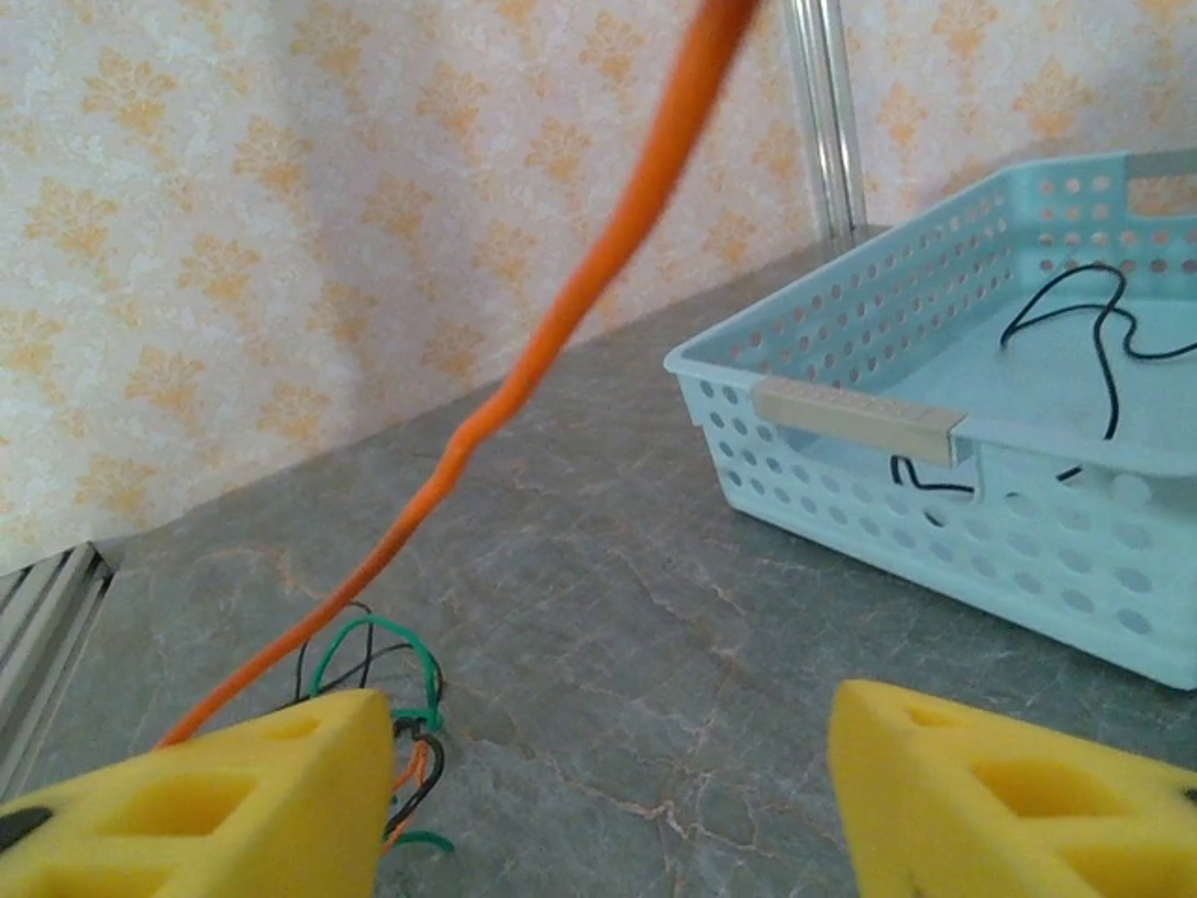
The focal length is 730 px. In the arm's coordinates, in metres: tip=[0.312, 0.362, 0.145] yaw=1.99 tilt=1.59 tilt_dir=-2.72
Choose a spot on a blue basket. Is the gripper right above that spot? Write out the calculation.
Blue basket: at (870, 363)
Where the gripper would land: below the picture
Offset right in the picture ~ 0.123 m
Offset up in the picture ~ 0.304 m
Picture right, in the arm's axes = (cos(yaw), sin(yaw)) = (cos(1.99), sin(1.99)) = (-0.407, 0.913)
Picture up, in the arm's axes = (-sin(yaw), cos(yaw)) = (-0.913, -0.407)
Move = offset right * picture right + offset up * picture up = 0.123 * (-0.407, 0.913) + 0.304 * (-0.913, -0.407) = (-0.328, -0.011) m
New position = tip + move = (0.312, 0.362) + (-0.328, -0.011) = (-0.016, 0.351) m
Distance to move = sqrt((-0.328)**2 + (-0.011)**2) = 0.328 m
Lined up (within 0.02 m)? 0.328 >= 0.02, so no
